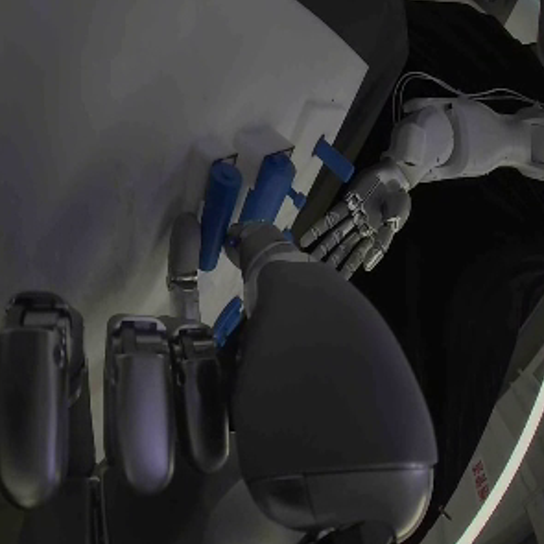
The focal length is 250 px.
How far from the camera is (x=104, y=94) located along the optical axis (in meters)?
0.058

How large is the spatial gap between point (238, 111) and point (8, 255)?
116mm

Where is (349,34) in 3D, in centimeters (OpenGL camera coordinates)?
(7.6, 16.8, -18.3)

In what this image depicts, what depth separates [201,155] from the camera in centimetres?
11.6

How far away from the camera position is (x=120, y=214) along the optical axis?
0.091 metres

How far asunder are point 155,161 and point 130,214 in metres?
0.023

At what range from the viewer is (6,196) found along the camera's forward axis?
4.4 centimetres

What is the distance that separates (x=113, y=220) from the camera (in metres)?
0.090

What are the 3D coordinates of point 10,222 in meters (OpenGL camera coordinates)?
(-0.080, 0.014, -0.048)

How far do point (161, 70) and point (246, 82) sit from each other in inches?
2.01

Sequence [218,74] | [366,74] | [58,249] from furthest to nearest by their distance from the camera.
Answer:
1. [366,74]
2. [218,74]
3. [58,249]

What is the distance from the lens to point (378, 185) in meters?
0.405

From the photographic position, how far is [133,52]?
58 millimetres

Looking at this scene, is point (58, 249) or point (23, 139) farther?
point (58, 249)

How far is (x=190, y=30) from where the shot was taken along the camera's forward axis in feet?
0.229

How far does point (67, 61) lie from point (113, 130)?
1.03 inches

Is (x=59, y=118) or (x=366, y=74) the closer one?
(x=59, y=118)

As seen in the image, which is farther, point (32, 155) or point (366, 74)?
point (366, 74)

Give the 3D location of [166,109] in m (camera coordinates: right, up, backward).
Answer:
(-0.038, 0.051, -0.083)

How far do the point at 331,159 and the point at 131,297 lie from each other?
19.2 centimetres

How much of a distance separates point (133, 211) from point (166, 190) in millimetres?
19

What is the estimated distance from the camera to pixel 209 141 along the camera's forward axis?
4.50 inches

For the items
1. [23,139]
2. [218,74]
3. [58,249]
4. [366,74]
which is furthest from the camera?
[366,74]
